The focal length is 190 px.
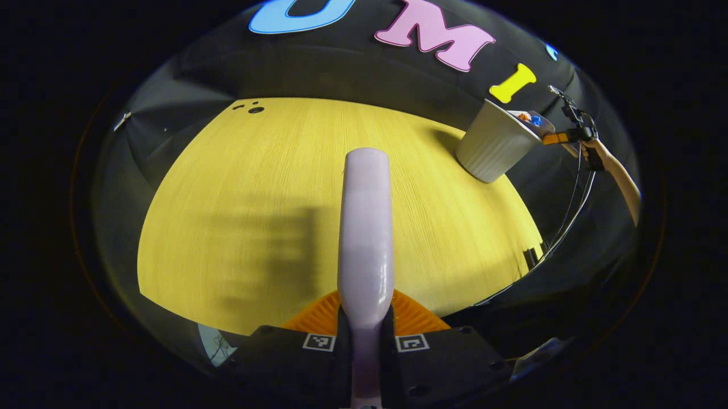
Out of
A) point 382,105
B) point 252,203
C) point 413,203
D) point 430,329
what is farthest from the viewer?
point 382,105

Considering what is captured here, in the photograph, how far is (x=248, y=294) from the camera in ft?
0.577

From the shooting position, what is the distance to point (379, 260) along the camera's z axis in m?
0.108

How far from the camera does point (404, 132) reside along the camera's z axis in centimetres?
49.0

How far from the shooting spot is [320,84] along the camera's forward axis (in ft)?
1.475

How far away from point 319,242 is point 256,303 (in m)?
0.134

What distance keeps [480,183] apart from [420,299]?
0.415m

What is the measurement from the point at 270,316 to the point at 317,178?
260 mm

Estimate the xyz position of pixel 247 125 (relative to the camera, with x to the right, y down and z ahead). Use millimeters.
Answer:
(-302, -245, 358)

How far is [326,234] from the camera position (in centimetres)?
25.6

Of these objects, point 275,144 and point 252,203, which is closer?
point 252,203

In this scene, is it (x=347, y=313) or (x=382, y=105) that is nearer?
(x=347, y=313)

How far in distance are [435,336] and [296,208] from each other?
0.256 meters

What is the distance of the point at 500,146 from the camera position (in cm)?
33.8

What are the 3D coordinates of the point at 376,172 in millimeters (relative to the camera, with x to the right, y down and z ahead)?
(10, -30, 134)

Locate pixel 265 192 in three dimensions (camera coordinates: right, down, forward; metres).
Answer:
(-0.162, -0.028, 0.268)

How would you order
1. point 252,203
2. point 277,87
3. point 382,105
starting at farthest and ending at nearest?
1. point 382,105
2. point 277,87
3. point 252,203

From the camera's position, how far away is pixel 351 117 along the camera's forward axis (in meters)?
0.468

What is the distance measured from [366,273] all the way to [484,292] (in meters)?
0.304

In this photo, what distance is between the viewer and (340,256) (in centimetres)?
11.2

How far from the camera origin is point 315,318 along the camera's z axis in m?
0.090

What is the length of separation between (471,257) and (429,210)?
13.6cm

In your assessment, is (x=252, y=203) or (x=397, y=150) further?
(x=397, y=150)
